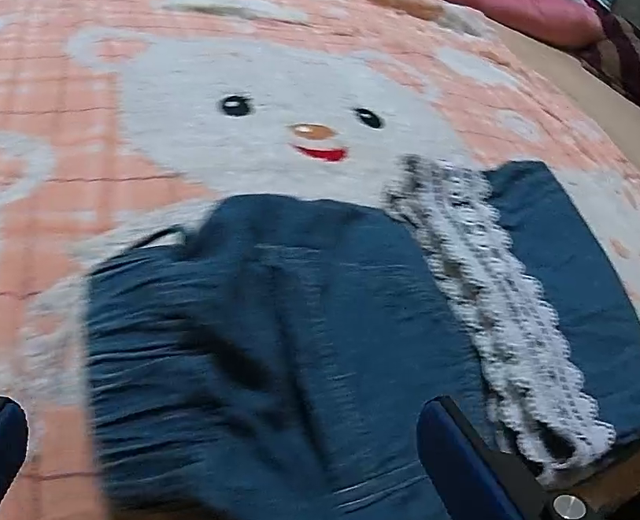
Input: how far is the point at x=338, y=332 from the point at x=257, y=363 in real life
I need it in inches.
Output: Estimated: 1.7 inches.
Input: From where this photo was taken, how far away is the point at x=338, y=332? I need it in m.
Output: Looks like 0.184 meters.
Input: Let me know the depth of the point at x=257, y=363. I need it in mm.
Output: Roughly 151 millimeters.
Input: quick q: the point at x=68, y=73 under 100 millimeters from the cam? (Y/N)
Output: N.
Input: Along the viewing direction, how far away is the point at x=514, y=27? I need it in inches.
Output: I'd say 38.6 inches.
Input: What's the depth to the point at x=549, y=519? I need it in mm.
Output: Roughly 69 millimeters from the viewpoint.
